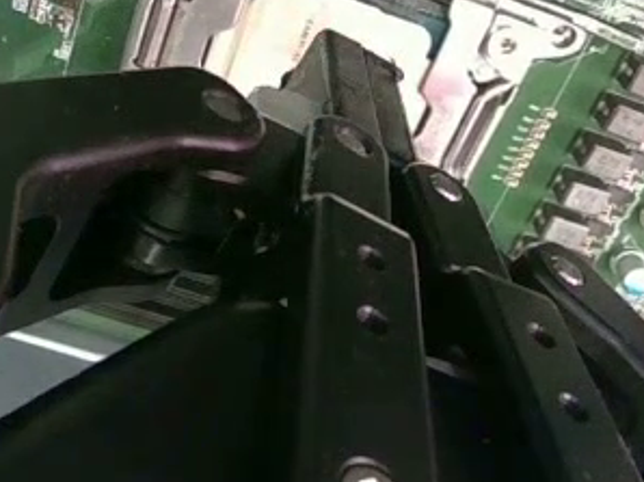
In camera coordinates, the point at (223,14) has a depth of 0.176m.
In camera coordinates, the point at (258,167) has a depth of 0.111m.
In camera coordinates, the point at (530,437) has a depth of 0.083m.
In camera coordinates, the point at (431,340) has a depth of 0.106m.
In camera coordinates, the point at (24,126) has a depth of 0.087m.
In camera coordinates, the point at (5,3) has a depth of 0.181m.
